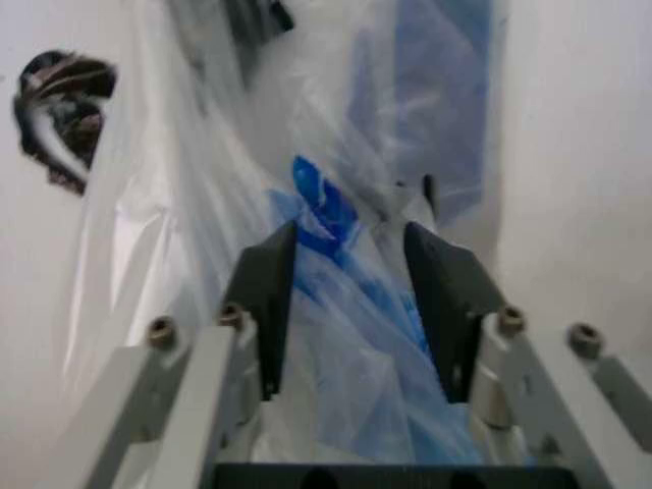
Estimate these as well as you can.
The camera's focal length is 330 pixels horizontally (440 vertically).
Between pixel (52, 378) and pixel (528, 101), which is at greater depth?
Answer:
Pixel (52, 378).
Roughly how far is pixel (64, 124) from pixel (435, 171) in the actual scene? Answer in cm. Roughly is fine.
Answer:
22 cm.
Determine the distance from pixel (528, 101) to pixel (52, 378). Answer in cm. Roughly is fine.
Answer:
35 cm.
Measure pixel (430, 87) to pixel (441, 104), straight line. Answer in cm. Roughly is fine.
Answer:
1 cm.
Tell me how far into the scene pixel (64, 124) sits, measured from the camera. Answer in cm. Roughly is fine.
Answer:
19 cm.
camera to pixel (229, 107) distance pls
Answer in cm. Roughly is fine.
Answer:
19 cm.
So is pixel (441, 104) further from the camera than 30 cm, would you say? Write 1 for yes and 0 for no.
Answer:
0
